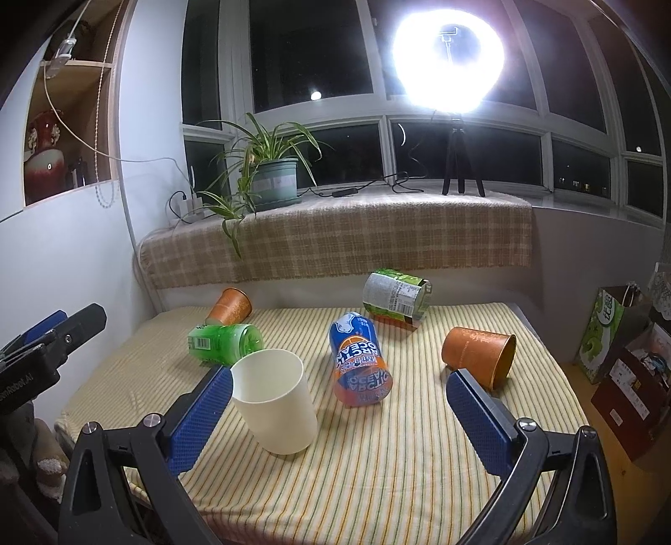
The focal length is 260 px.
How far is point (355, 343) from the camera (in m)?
0.300
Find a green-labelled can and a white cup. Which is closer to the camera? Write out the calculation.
Green-labelled can: at (392, 294), depth ≈ 39.8 cm
White cup: at (259, 371), depth ≈ 25.0 cm
Compare the depths: 25.0 < 39.8
Closer to the camera: white cup
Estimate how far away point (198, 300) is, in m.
0.580
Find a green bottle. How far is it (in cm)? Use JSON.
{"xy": [224, 345], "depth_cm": 33.7}
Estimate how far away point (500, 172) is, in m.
1.013
